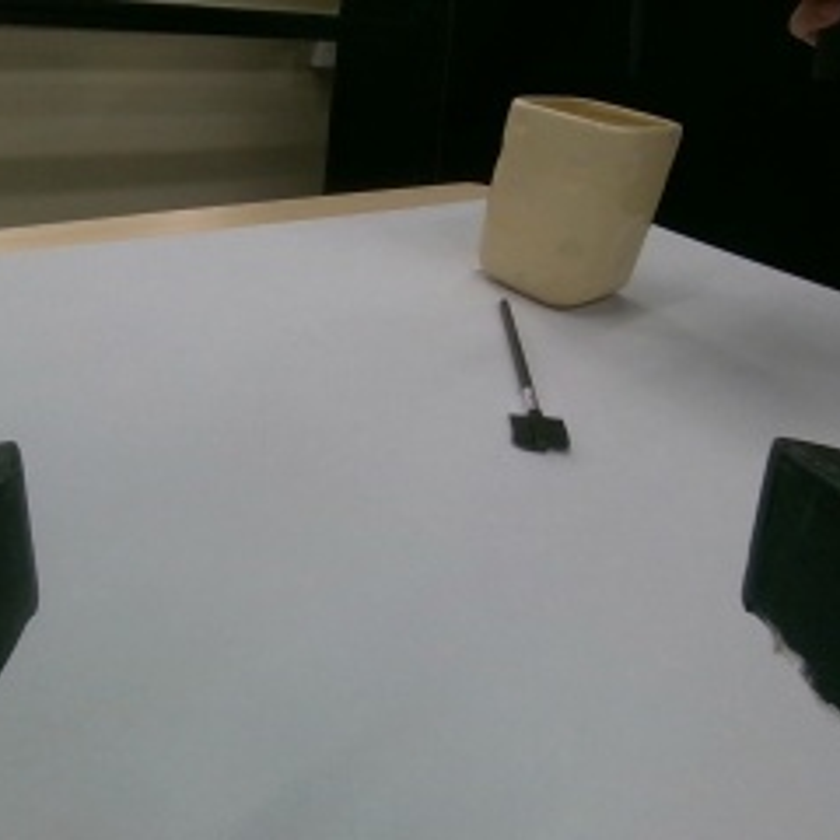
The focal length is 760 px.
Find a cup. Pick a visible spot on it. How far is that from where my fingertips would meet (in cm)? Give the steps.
Where the fingertips would meet: pixel (377, 472), depth: about 11.4 cm
Cup: pixel (586, 148), depth: about 41.9 cm
Forward = object depth - fingertip depth = 41.9 - 11.4 = 30.5 cm
Right of the fingertips: about 14.2 cm
Down from the fingertips: about -15.9 cm
Straight-line distance = sqrt(forward^2 + right^2 + down^2) = sqrt(30.5^2 + 14.2^2 + (-15.9)^2) = 37.2 cm
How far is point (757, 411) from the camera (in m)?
0.391
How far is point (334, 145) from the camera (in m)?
1.491
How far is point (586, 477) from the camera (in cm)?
31.9
